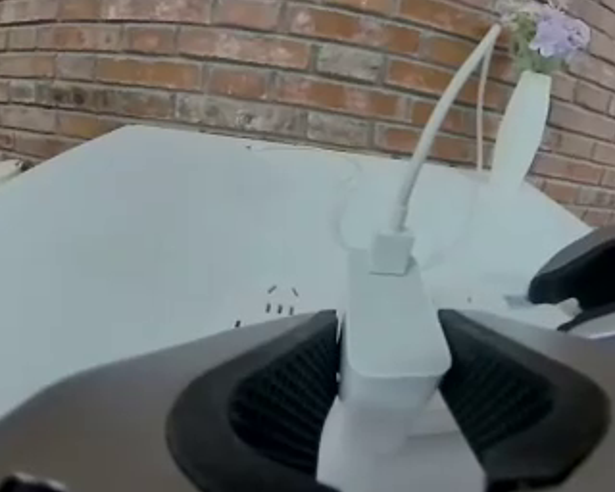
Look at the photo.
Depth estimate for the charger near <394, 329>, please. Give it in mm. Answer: ~95 millimeters
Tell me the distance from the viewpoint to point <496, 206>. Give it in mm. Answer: ~372 millimeters
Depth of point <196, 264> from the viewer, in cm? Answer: ~24.3 centimeters
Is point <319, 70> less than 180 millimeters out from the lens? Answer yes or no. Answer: no
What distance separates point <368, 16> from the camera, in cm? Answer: ~37.0 centimeters
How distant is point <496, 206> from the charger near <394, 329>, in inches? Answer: ~15.1 inches
